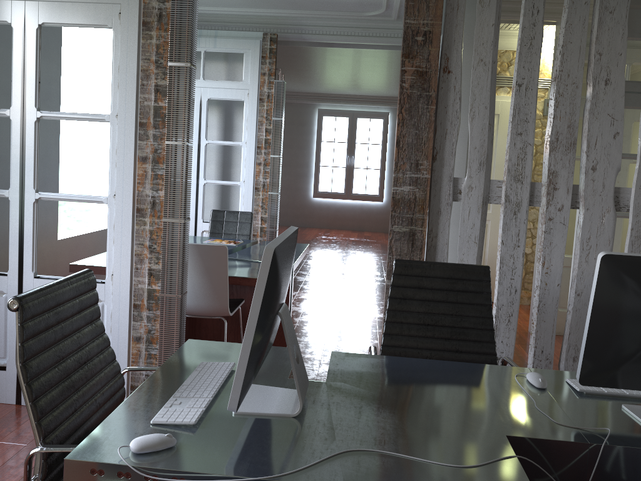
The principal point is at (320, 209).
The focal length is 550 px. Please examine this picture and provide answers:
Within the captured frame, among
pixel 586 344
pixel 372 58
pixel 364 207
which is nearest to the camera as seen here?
pixel 586 344

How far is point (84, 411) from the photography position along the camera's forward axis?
1.65 metres

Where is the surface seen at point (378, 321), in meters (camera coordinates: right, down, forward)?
(0.54, 1.04, 5.16)

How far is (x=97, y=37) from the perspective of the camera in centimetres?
289

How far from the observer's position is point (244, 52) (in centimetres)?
592

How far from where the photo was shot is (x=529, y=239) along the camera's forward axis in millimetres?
6134

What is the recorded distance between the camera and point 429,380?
5.97 ft

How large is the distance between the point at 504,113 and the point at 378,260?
3.34m

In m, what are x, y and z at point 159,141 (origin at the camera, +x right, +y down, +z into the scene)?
(-0.83, -0.35, 2.86)

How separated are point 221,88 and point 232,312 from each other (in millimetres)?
3196

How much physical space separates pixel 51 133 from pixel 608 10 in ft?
9.35

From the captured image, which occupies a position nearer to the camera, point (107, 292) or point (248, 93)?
point (107, 292)

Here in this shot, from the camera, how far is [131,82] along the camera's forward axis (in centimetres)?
286

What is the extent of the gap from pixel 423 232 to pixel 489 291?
1.48 feet

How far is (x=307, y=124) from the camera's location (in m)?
12.5

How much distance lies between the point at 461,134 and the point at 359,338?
2.27 m

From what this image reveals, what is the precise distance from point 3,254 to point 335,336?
2600mm

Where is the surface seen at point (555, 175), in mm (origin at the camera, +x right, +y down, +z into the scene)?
(1130, -166, 2665)

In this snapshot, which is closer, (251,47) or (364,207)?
(251,47)

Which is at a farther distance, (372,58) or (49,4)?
(372,58)

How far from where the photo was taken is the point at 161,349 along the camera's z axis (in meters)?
2.92

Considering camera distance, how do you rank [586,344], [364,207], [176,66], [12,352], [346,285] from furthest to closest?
[364,207] → [346,285] → [12,352] → [176,66] → [586,344]

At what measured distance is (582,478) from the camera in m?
1.46
